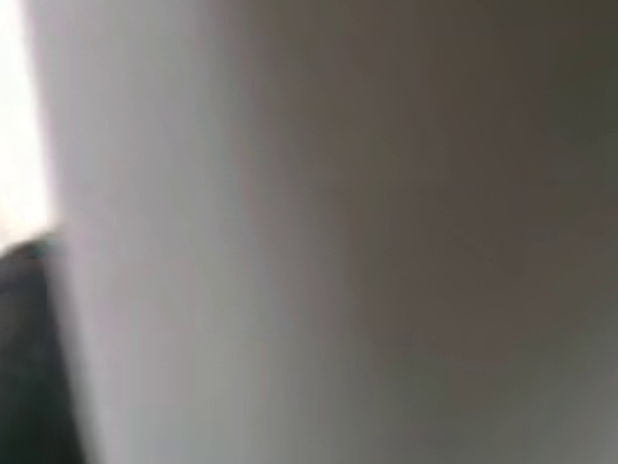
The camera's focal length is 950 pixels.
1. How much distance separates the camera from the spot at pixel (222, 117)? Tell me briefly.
Along the camera's viewing axis, the spot at pixel (222, 117) is 0.058 meters out.
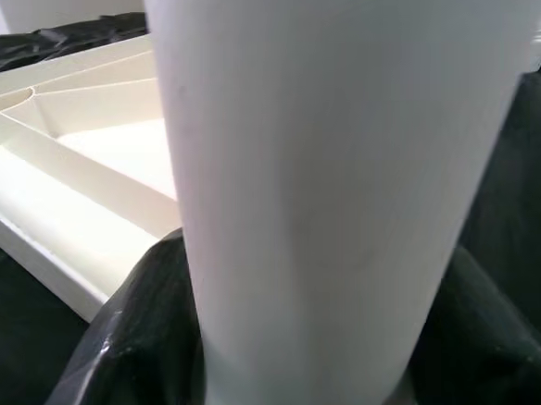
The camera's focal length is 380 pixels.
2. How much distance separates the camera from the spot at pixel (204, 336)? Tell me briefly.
Along the camera's viewing axis, the spot at pixel (204, 336) is 0.063 meters out.
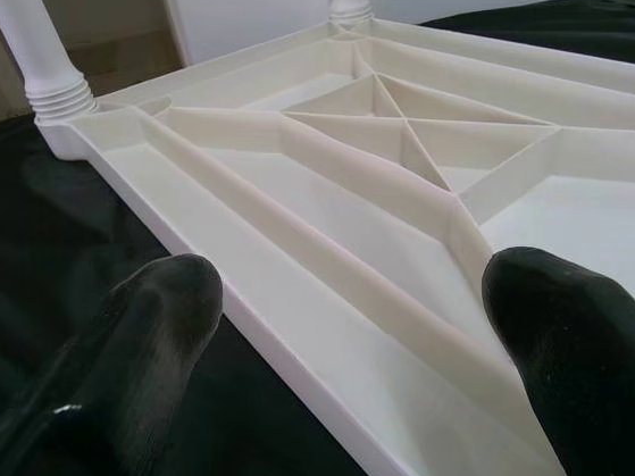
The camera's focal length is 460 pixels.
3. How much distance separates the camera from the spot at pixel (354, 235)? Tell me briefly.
Along the camera's viewing axis, the spot at pixel (354, 235) is 0.218 meters out.
